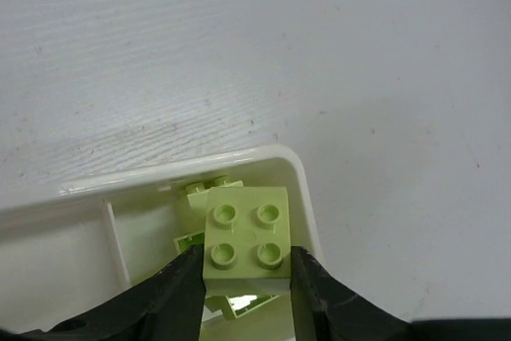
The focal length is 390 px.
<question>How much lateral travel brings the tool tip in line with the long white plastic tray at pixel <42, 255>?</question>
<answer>That's 10.7 cm to the left.</answer>
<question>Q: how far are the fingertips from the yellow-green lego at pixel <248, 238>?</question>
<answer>The fingertips are 1.0 cm from the yellow-green lego at pixel <248, 238>.</answer>
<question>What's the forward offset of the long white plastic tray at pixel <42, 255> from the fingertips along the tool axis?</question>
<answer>Approx. 2.2 cm.</answer>
